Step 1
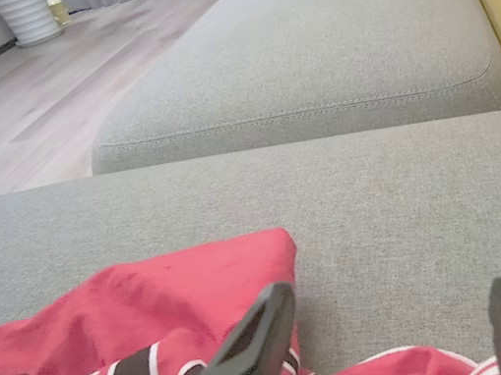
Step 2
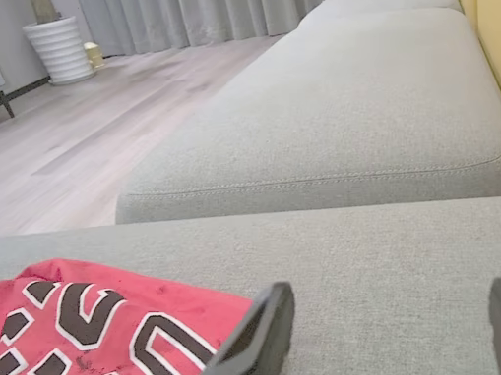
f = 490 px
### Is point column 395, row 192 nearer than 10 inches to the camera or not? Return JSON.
{"answer": false}

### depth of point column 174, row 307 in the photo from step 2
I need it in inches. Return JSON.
{"answer_in": 11.5}

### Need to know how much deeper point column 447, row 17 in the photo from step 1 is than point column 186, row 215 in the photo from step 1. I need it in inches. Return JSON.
{"answer_in": 11.4}

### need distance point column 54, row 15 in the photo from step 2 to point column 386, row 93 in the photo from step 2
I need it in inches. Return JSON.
{"answer_in": 134.0}

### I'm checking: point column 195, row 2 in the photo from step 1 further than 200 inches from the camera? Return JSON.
{"answer": false}

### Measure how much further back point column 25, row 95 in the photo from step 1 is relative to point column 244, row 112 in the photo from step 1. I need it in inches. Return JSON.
{"answer_in": 75.4}

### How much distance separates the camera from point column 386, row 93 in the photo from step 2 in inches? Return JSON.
{"answer_in": 28.5}

